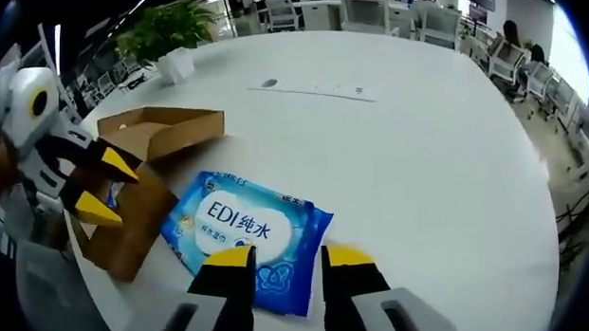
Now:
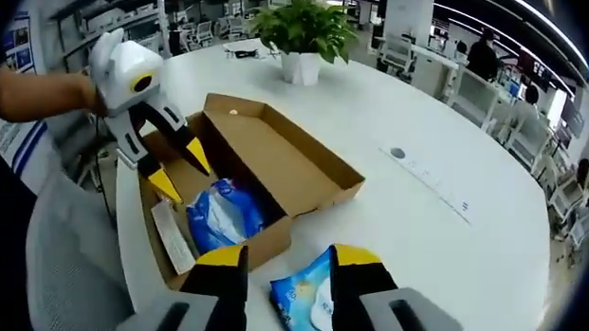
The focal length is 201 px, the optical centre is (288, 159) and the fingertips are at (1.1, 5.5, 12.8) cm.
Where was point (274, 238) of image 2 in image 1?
[155, 194]
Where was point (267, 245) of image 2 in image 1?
[155, 204]
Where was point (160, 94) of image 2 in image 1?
[62, 119]
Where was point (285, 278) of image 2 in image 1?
[167, 218]
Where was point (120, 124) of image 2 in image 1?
[33, 165]
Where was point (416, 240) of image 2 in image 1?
[303, 138]
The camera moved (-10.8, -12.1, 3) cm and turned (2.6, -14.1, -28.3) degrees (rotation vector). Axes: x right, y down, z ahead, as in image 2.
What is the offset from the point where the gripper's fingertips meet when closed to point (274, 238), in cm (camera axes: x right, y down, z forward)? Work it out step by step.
Same point in image 1: (155, 194)
Lens distortion: too large to triangulate
Estimated depth: about 21.6 cm
Right of the camera: about -1.5 cm
Down from the camera: about 9.1 cm
Offset = (right, down, depth) - fingertips = (-1.5, 9.1, 21.6) - (1.1, 5.5, 12.8) = (-2.6, 3.6, 8.8) cm
Would the fingertips close on that exact spot? no
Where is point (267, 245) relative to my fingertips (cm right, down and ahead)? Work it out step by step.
Same point in image 1: (155, 204)
Lens distortion: too large to triangulate
Estimated depth: about 21.6 cm
Right of the camera: about -2.3 cm
Down from the camera: about 10.0 cm
Offset = (right, down, depth) - fingertips = (-2.3, 10.0, 21.6) - (1.1, 5.5, 12.8) = (-3.4, 4.5, 8.8) cm
Would the fingertips close on that exact spot? no
